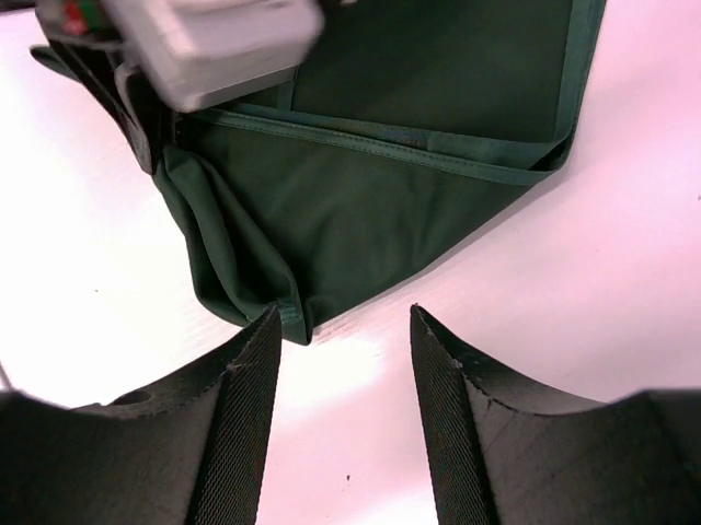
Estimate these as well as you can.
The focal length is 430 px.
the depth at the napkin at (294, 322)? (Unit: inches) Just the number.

9.0

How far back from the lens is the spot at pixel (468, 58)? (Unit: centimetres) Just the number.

22.0

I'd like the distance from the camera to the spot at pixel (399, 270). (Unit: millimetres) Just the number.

230

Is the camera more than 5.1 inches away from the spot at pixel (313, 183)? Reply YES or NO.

YES

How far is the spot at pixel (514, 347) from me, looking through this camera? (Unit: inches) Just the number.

8.7

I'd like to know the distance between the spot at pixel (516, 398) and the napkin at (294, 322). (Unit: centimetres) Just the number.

16.2

